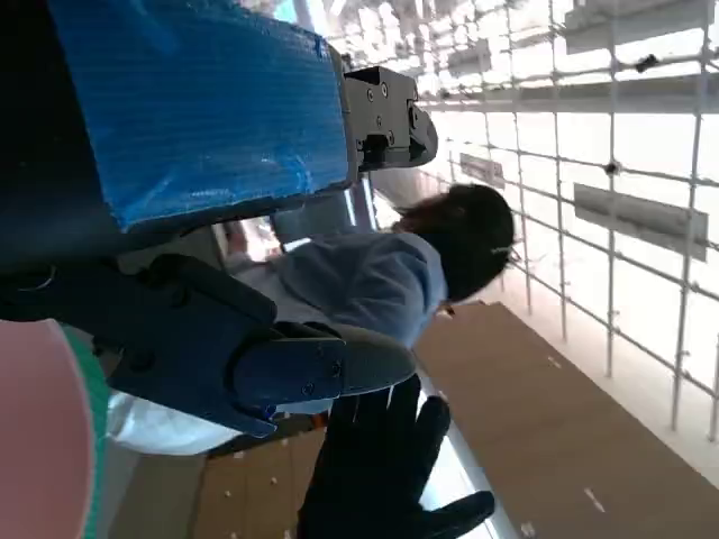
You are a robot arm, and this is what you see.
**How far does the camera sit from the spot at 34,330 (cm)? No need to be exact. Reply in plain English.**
Estimated at 28 centimetres.

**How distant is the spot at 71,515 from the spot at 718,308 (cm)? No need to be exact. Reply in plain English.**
It's about 320 centimetres.

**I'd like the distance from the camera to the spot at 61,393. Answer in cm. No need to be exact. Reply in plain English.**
That's 30 centimetres.

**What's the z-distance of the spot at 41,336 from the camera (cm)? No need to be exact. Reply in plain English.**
Somewhere near 28 centimetres.

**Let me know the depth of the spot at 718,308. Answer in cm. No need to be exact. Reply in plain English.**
Around 253 centimetres.

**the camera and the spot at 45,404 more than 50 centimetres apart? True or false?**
false

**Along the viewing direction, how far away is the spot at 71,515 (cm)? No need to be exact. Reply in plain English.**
Estimated at 27 centimetres.

